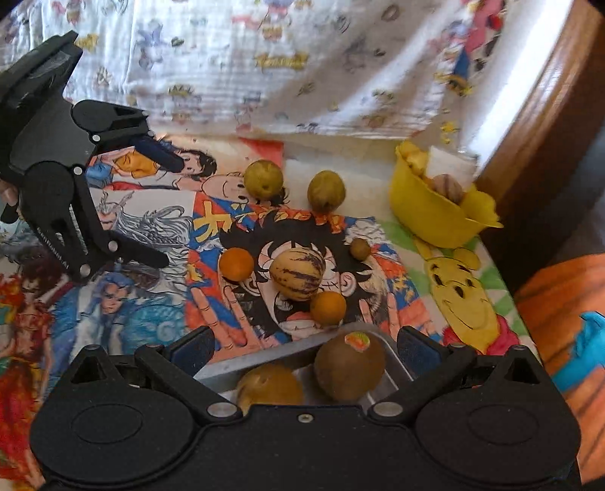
**gripper aperture needed for the striped melon at 298,274?**
I'd estimate 0.050 m.

**The kiwi at 349,366 or the yellow bowl at 435,218: which one is nearer the camera?**
That's the kiwi.

**If you stretched a string from the kiwi at 349,366 straight to the striped melon at 298,274, how long would it be?**
The distance is about 0.092 m.

